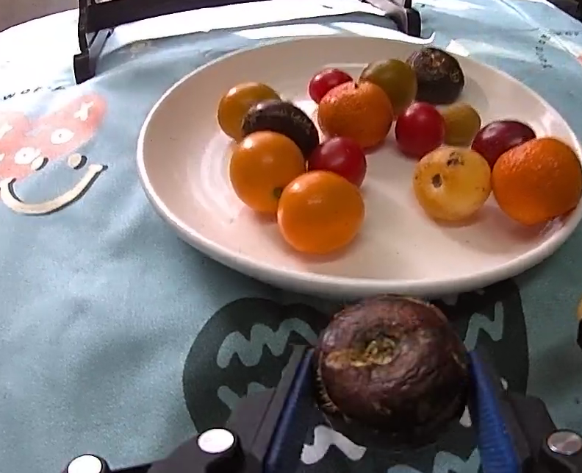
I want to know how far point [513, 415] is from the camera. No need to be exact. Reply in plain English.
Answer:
It's 8 cm away.
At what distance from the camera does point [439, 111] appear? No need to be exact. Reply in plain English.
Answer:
Depth: 26 cm.
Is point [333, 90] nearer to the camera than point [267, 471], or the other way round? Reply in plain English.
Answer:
That's point [267, 471].
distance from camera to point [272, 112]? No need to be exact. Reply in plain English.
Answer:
Looks like 22 cm.
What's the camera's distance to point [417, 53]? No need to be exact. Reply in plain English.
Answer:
Roughly 31 cm.
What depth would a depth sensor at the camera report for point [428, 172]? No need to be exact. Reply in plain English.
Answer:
21 cm, roughly.
